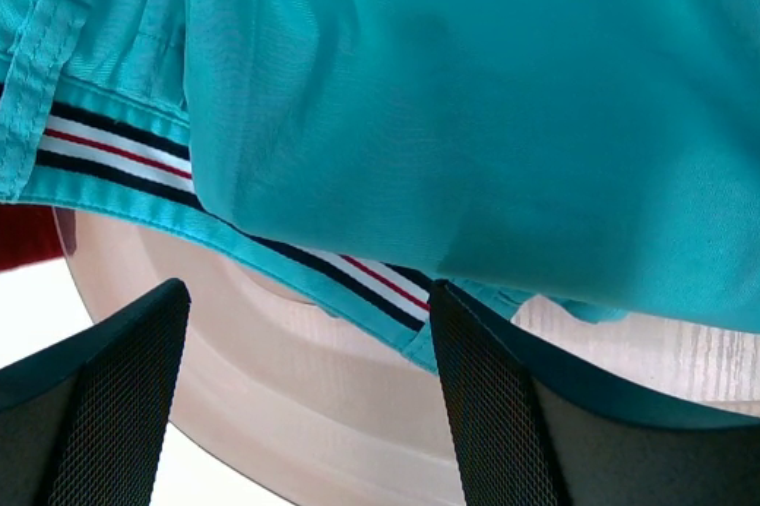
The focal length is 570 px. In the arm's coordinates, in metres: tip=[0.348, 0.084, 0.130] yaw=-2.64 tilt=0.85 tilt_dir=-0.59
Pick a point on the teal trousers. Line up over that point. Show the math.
Teal trousers: pixel (455, 53)
Spot straight below the gripper: (370, 251)
Offset right in the picture: about 0.031 m
Offset up in the picture: about 0.058 m
Picture right, in the arm's axes = (cos(yaw), sin(yaw)) = (cos(-2.64), sin(-2.64)) = (-0.877, -0.481)
Picture up, in the arm's axes = (-sin(yaw), cos(yaw)) = (0.481, -0.877)
Move = offset right * picture right + offset up * picture up = 0.031 * (-0.877, -0.481) + 0.058 * (0.481, -0.877) = (0.001, -0.066) m
New position = tip + move = (0.348, 0.084) + (0.001, -0.066) = (0.349, 0.018) m
Distance to move = sqrt(0.001^2 + (-0.066)^2) = 0.066 m
Already lined up (within 0.02 m)? 0.066 >= 0.02, so no
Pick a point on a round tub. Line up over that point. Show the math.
Round tub: pixel (323, 404)
Spot straight below the gripper: (370, 251)
Offset right in the picture: about -0.015 m
Offset up in the picture: about -0.054 m
Picture right, in the arm's axes = (cos(yaw), sin(yaw)) = (cos(-2.64), sin(-2.64)) = (-0.877, -0.481)
Picture up, in the arm's axes = (-sin(yaw), cos(yaw)) = (0.481, -0.877)
Move = offset right * picture right + offset up * picture up = -0.015 * (-0.877, -0.481) + (-0.054) * (0.481, -0.877) = (-0.013, 0.055) m
New position = tip + move = (0.348, 0.084) + (-0.013, 0.055) = (0.335, 0.139) m
Distance to move = sqrt((-0.013)^2 + 0.055^2) = 0.057 m
Already lined up (within 0.02 m)? 0.057 >= 0.02, so no
